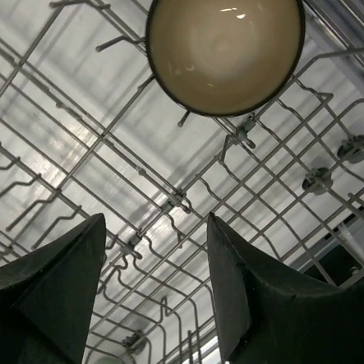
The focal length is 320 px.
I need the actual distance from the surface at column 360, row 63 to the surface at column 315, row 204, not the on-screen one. 6.6 inches
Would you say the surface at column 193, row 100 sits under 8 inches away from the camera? no
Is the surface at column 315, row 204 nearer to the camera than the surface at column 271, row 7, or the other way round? the surface at column 271, row 7
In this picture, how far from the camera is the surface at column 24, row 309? 2.6 inches
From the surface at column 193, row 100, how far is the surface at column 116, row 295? 12.2 inches
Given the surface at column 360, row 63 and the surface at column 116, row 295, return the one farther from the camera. the surface at column 116, row 295
